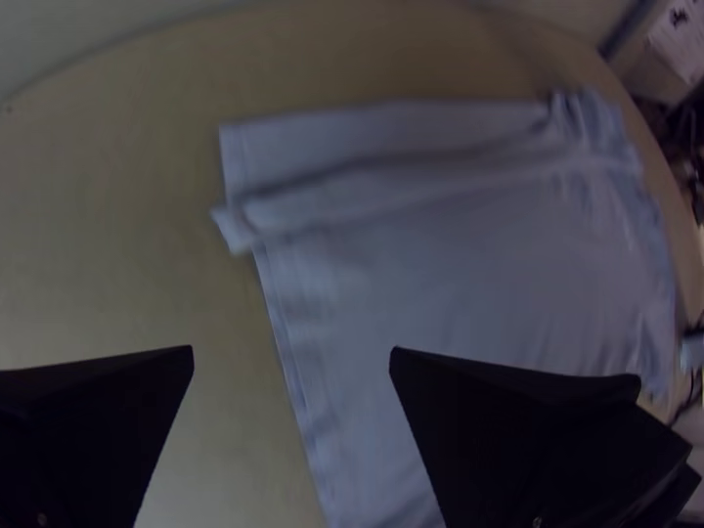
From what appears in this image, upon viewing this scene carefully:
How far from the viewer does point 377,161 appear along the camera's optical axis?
0.292m

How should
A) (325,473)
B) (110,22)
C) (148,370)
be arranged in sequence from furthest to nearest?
(110,22) → (325,473) → (148,370)

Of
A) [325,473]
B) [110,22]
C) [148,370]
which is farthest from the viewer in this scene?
[110,22]

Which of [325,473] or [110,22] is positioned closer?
[325,473]

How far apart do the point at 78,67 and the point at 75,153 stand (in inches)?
6.24

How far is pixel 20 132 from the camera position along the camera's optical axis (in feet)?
0.751

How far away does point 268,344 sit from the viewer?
24.0 cm

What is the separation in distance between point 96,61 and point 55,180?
18.4 centimetres

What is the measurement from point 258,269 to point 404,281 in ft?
0.381

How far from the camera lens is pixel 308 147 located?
281 mm

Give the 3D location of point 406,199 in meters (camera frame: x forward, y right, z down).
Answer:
(0.291, 0.048, -0.055)

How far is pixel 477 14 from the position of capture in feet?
1.537

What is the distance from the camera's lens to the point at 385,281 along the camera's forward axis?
27.0cm

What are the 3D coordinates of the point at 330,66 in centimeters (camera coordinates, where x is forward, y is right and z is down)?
(32.6, -1.6, -21.6)

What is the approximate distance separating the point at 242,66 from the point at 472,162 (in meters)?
0.261

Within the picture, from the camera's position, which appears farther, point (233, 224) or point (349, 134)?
point (349, 134)

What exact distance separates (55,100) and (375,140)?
38.0 cm

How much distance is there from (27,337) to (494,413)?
338 millimetres

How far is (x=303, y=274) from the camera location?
0.256 metres

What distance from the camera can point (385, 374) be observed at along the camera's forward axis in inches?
9.89

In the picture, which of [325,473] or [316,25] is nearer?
[325,473]

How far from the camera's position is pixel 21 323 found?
0.190m

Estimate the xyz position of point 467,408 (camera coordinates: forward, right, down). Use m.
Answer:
(0.069, 0.028, 0.032)
